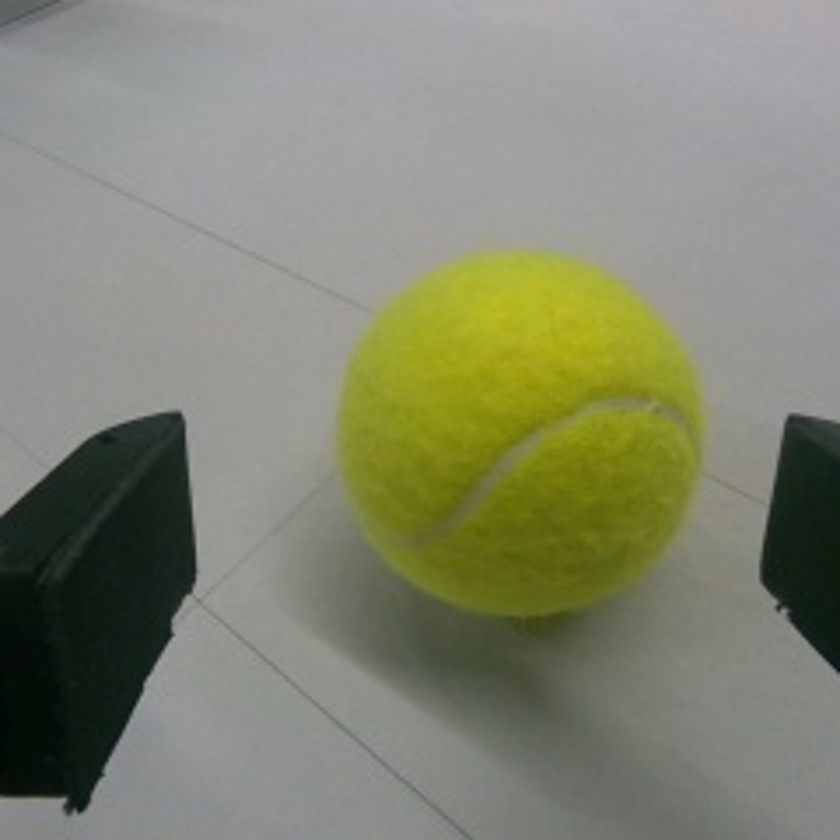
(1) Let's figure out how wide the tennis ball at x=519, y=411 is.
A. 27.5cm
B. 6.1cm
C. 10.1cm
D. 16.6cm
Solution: B.
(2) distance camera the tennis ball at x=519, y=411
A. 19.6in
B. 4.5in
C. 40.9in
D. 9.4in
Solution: B.
